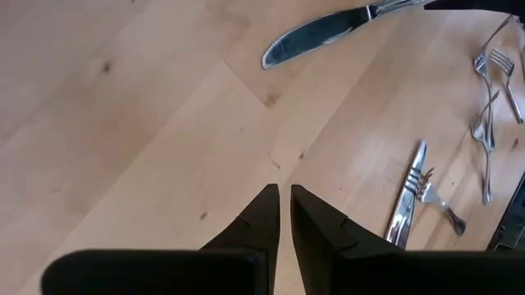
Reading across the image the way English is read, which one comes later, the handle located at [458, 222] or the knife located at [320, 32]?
the handle
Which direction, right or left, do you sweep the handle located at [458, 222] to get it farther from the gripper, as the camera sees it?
right
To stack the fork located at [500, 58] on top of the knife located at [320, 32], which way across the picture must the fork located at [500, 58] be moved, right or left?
left
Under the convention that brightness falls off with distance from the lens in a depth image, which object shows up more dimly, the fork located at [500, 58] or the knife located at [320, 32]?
the fork
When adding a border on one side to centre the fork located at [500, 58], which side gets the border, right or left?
right
